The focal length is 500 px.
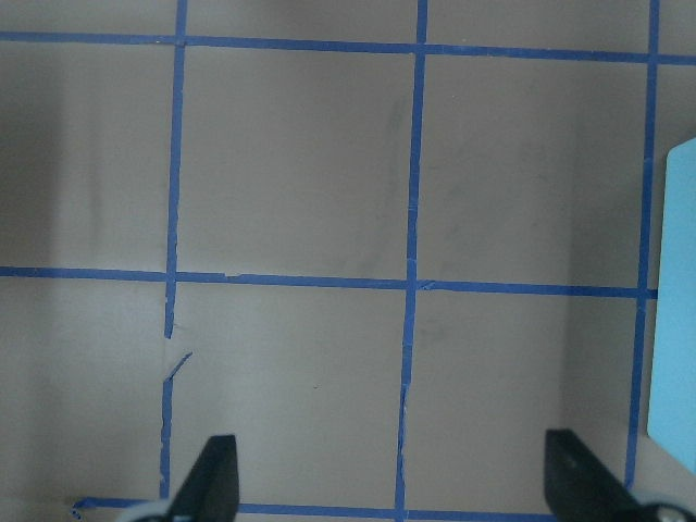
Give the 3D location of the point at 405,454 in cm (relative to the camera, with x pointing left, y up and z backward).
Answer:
(-5.3, -20.5, -52.3)

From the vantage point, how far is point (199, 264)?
515 mm

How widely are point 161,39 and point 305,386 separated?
0.38 m

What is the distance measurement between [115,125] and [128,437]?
1.055 ft

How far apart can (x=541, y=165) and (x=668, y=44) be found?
0.590 ft

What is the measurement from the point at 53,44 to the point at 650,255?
64.7 centimetres

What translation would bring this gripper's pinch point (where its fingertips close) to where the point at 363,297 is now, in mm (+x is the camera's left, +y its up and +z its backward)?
(1, 19, -358)

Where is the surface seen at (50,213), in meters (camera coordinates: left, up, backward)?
(0.311, 0.045, -0.512)

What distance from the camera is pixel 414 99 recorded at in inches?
20.08

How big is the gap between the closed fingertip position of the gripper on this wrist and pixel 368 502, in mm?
415

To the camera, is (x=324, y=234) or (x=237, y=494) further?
(x=324, y=234)

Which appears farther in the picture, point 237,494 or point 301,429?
point 301,429

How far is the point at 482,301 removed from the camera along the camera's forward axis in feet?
1.70

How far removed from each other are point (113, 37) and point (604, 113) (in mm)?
504

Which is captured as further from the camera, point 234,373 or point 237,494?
point 234,373

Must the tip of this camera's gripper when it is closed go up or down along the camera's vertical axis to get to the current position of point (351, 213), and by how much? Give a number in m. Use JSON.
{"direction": "up", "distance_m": 0.105}

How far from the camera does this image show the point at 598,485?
115 millimetres

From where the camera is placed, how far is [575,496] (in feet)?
0.41

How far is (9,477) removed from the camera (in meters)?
0.52

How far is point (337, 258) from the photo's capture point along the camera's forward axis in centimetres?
51.5

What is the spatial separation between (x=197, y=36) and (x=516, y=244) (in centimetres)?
38.6

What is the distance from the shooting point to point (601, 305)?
1.703 ft

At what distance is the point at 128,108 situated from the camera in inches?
20.03

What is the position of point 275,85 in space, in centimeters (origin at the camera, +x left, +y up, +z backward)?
(8.0, 17.4, -50.9)

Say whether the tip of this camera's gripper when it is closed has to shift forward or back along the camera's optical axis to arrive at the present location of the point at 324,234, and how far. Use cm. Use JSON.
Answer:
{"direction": "forward", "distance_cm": 35.5}
